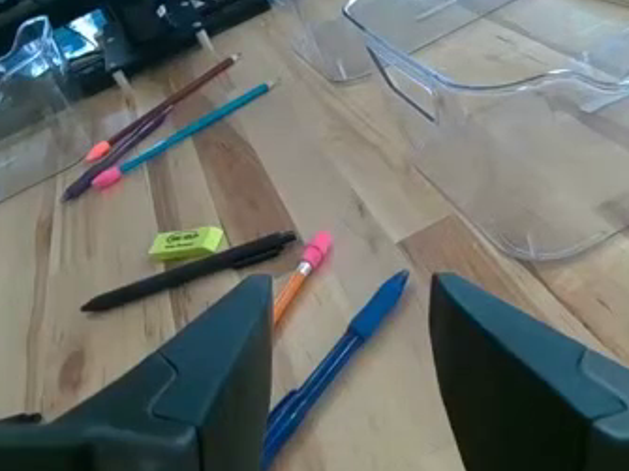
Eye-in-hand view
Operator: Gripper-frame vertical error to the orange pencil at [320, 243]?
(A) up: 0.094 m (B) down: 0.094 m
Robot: B
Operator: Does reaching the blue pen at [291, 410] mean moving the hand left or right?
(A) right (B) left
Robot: B
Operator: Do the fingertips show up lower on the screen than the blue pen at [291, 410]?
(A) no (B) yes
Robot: A
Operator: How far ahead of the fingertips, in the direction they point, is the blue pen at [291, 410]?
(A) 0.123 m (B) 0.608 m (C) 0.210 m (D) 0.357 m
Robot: A
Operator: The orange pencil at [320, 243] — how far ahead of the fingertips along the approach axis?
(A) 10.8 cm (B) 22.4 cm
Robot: B
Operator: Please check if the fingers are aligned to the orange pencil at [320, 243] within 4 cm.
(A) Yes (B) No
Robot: B
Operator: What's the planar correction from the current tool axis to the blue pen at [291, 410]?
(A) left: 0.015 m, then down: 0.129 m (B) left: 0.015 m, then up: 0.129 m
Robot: A
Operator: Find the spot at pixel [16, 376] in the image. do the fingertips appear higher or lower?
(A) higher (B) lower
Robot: A
